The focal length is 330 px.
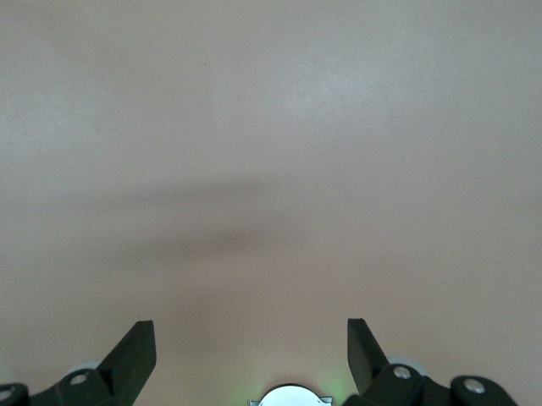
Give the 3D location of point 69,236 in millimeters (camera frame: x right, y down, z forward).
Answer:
(-402, 64, 643)

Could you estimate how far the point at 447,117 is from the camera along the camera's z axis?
0.59m

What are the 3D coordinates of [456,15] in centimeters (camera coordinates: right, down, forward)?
(30.9, -31.9, 54.8)

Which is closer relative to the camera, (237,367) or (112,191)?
(112,191)

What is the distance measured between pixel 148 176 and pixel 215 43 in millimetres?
270

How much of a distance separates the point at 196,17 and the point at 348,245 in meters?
0.50

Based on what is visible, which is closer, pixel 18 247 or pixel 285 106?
pixel 285 106

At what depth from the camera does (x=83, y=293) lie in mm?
666

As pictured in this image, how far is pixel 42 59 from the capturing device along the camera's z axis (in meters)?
0.58

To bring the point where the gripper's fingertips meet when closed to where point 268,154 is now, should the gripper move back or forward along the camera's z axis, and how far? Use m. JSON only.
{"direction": "forward", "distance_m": 0.444}

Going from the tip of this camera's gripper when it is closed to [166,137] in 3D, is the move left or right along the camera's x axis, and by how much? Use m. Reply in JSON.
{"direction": "left", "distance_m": 0.186}

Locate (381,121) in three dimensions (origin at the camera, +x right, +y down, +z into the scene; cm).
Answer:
(19.6, -15.0, 59.1)

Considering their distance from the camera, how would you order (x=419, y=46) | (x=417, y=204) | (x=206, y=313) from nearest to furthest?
(x=419, y=46), (x=417, y=204), (x=206, y=313)

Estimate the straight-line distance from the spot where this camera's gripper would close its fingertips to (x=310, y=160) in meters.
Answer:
0.47

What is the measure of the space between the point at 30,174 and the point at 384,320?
75.5cm

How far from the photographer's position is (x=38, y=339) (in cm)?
69.1

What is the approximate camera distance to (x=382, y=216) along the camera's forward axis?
0.63 m

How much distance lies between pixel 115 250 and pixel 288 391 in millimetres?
465

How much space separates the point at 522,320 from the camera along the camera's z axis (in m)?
0.67

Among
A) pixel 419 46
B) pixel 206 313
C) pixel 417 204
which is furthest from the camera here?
pixel 206 313

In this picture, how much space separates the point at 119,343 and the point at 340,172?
0.53 metres

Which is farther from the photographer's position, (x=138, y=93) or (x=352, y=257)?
(x=352, y=257)

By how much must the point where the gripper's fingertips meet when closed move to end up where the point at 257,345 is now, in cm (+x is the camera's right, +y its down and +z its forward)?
(-2.2, 23.9, 52.7)

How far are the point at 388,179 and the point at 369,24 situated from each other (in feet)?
0.89

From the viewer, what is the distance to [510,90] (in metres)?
0.57

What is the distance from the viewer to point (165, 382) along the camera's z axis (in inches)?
28.00

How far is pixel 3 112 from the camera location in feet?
1.97
